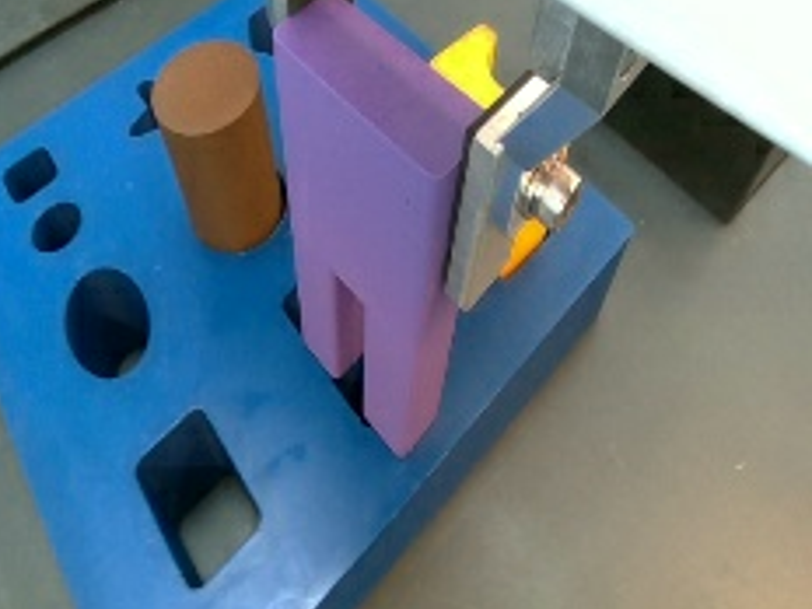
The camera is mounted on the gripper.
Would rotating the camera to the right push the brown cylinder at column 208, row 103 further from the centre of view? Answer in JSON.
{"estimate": "yes"}
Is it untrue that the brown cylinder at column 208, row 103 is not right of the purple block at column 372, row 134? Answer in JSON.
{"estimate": "no"}
